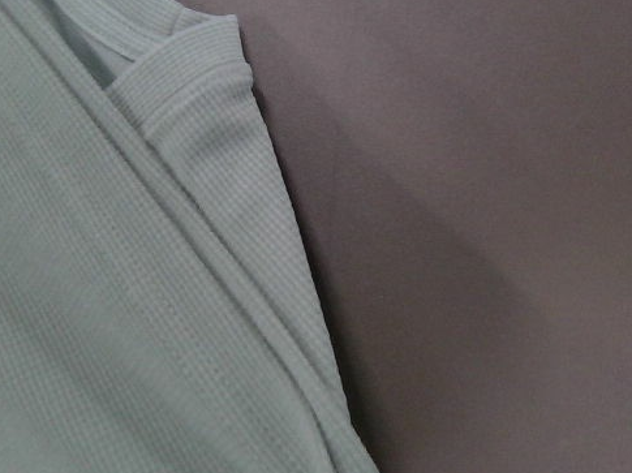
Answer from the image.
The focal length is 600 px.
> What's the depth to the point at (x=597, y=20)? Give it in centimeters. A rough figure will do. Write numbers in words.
Eighteen centimetres.
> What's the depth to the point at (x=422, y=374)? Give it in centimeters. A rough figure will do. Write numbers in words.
Twenty centimetres.
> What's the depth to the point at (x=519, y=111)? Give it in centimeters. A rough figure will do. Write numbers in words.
Nineteen centimetres.
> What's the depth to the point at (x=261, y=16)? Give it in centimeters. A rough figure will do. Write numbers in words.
Nineteen centimetres.
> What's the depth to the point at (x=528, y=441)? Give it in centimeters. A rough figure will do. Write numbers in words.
Nineteen centimetres.
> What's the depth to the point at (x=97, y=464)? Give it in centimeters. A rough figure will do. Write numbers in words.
Eighteen centimetres.
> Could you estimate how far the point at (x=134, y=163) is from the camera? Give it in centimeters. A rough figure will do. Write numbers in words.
Twenty centimetres.
